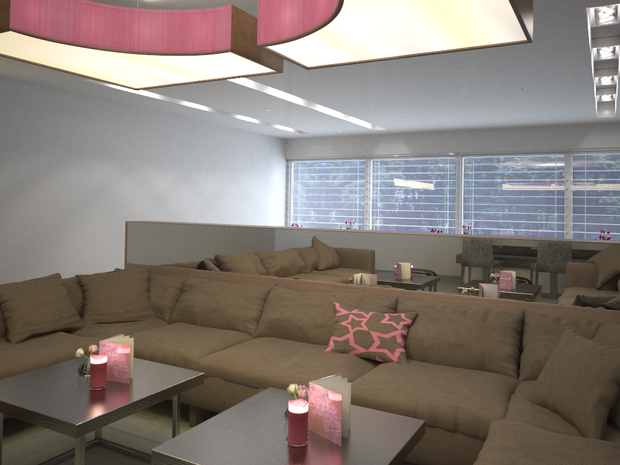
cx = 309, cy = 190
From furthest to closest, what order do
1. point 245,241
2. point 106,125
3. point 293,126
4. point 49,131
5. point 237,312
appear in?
point 293,126 → point 106,125 → point 49,131 → point 245,241 → point 237,312

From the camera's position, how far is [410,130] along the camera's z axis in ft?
31.1

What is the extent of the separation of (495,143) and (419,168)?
143 centimetres

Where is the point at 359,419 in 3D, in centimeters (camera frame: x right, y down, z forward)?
(17, 81, 189)

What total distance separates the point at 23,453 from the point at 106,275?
1.24m

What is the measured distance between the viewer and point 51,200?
21.1 ft

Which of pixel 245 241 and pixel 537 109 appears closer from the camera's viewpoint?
pixel 245 241

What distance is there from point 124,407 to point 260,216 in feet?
27.3

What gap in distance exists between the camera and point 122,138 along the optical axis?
7363 millimetres

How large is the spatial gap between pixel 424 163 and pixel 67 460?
8.26 m

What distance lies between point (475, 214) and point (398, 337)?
7.14 metres

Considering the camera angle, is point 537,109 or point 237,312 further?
point 537,109

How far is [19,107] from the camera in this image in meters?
6.08

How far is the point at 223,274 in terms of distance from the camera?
12.1 feet

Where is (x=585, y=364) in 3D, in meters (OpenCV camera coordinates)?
(1.01, 0.64, 1.97)

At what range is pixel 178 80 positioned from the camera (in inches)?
128

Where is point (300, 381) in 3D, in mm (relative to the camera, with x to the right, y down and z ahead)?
(-42, 866, 2422)

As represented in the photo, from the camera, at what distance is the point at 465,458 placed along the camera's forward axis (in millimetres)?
2049

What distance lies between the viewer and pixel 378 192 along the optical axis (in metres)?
10.2

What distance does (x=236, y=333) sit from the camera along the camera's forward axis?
10.3ft

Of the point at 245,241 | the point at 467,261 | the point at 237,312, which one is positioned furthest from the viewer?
the point at 245,241

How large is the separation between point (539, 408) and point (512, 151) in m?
7.52
